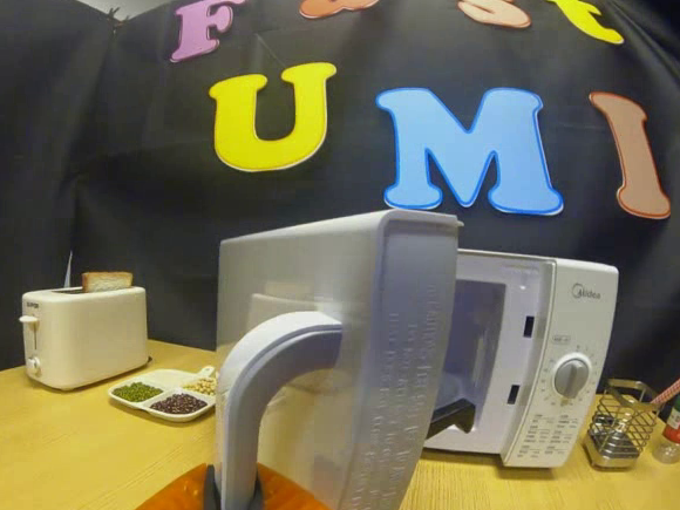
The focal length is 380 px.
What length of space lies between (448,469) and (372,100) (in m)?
0.719

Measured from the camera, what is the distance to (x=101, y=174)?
2.831 ft

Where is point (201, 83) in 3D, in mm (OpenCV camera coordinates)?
(-306, -512, 841)

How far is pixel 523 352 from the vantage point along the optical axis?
341 mm

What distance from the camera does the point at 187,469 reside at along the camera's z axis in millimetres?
287

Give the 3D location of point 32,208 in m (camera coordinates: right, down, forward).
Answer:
(-0.742, -0.175, 0.730)

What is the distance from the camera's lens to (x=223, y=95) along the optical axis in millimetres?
820

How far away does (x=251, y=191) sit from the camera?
78.3 cm

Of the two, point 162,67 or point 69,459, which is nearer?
point 69,459

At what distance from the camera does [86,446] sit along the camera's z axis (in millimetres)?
289

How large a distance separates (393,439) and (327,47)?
0.896 m

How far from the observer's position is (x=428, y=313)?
12.2 centimetres

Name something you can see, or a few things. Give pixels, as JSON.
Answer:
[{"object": "door handle", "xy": [259, 396]}]

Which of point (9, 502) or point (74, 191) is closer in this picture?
point (9, 502)

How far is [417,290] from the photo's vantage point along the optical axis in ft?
0.394

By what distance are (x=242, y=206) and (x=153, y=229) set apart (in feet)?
0.794

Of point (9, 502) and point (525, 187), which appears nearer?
point (9, 502)

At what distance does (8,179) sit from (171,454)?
0.847 metres
